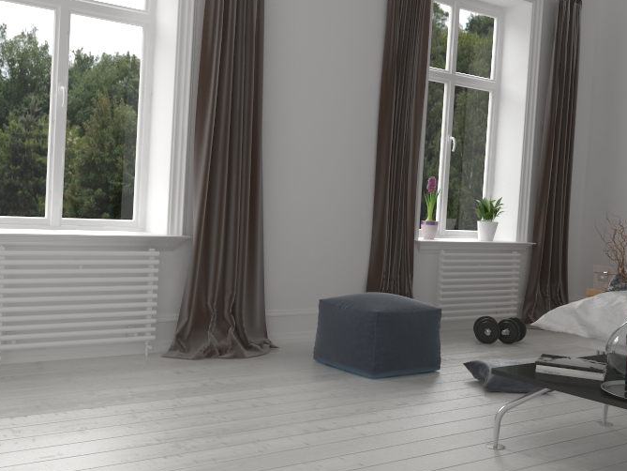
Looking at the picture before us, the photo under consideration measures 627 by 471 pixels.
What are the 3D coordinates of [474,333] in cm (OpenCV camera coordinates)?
(112, 68, 578)

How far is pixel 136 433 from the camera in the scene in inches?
127

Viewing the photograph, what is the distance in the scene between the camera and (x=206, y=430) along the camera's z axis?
3.32 metres

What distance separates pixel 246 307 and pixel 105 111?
4.69 feet

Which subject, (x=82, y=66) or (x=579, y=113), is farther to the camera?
(x=579, y=113)

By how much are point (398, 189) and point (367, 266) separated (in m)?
0.59

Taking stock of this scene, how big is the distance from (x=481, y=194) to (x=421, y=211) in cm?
71

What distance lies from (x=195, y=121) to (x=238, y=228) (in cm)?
68

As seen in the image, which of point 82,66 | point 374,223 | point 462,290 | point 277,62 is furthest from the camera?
point 462,290

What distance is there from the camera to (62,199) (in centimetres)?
478

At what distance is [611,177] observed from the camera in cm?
702

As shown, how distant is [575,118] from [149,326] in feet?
13.9

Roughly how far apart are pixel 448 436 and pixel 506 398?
0.85 metres

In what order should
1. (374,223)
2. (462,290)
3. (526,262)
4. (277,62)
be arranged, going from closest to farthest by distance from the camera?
(277,62) < (374,223) < (462,290) < (526,262)

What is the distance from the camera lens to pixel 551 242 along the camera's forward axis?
267 inches

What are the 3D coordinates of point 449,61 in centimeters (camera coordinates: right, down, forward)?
(108, -138, 659)

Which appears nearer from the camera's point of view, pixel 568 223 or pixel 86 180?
pixel 86 180

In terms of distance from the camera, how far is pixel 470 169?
686cm

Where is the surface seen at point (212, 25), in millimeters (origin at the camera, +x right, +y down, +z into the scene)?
(-584, -1209, 4800)

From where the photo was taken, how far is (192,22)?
4.81m

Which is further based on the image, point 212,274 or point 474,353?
point 474,353

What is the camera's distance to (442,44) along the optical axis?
21.5ft

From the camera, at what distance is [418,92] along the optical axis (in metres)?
5.83
